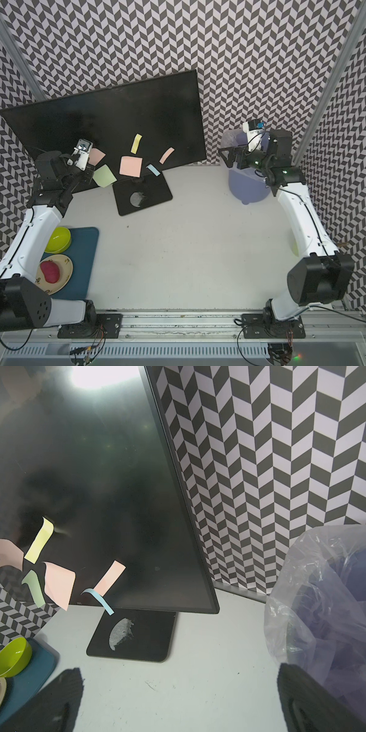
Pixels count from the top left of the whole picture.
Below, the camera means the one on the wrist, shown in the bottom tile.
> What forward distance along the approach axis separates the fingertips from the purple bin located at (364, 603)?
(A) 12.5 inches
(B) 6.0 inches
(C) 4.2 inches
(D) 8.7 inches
(C)
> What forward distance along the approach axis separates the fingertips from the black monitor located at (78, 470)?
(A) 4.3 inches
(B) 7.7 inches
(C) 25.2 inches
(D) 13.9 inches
(B)
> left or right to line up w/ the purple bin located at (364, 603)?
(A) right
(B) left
(A)
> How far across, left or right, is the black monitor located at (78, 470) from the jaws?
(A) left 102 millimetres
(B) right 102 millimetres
(A)
